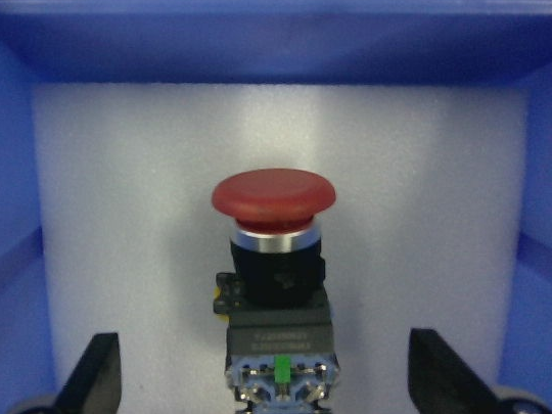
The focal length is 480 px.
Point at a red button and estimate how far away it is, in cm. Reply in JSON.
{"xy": [269, 200], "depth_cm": 15.0}
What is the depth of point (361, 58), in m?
0.157
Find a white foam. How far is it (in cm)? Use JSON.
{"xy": [421, 163], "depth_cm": 17.5}
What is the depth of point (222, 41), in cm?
14.8
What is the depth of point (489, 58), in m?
0.155
